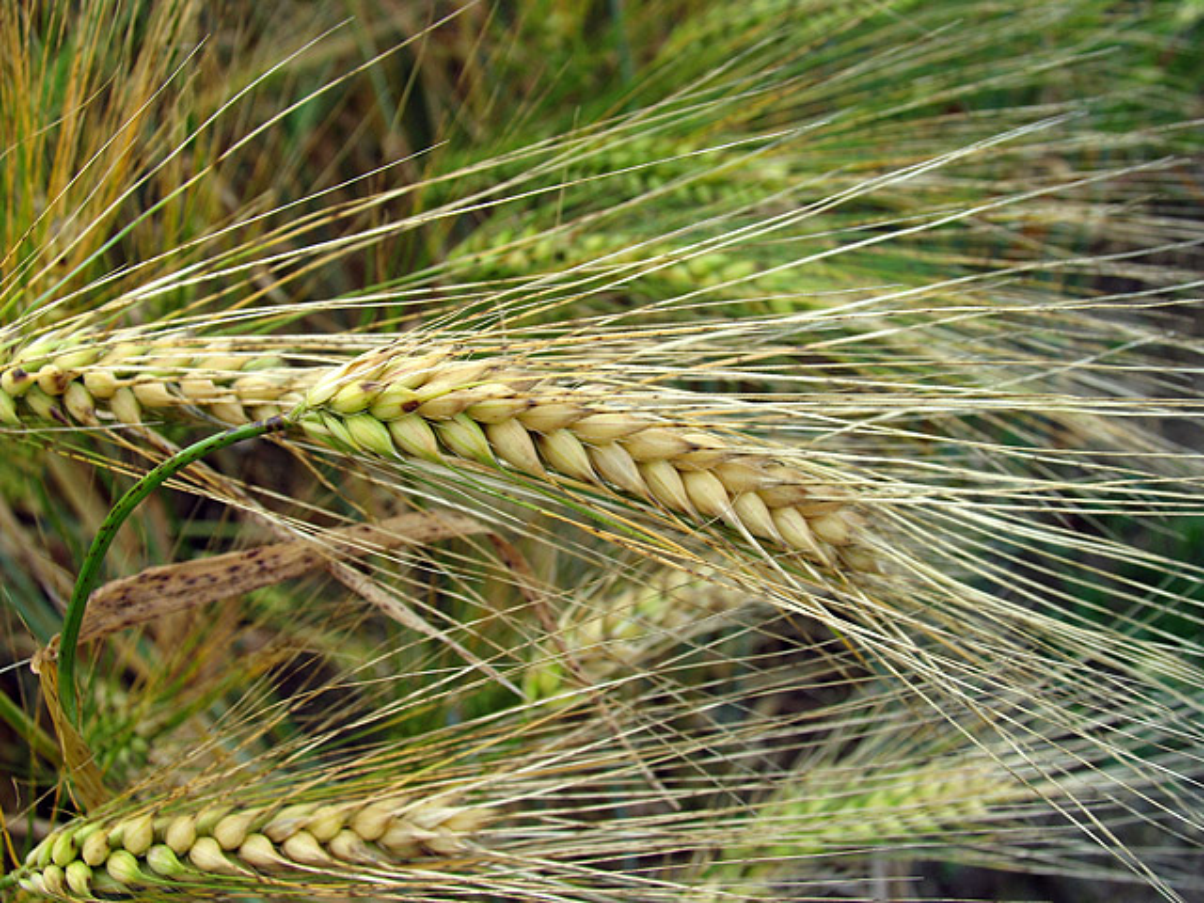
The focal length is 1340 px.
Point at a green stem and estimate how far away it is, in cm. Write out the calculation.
Location: (108, 538)
Opposite edges: (59, 697), (269, 418)
Span in pixels = sqrt((269 - 59)^2 + (697 - 418)^2) = 349 px
True span ≈ 4.9 cm
Depth = focal length * true span / span in pixels = 1340 * 4.9 / 349 = 18.8 cm
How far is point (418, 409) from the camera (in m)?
0.186
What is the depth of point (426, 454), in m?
0.187
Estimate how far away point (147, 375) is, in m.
0.200
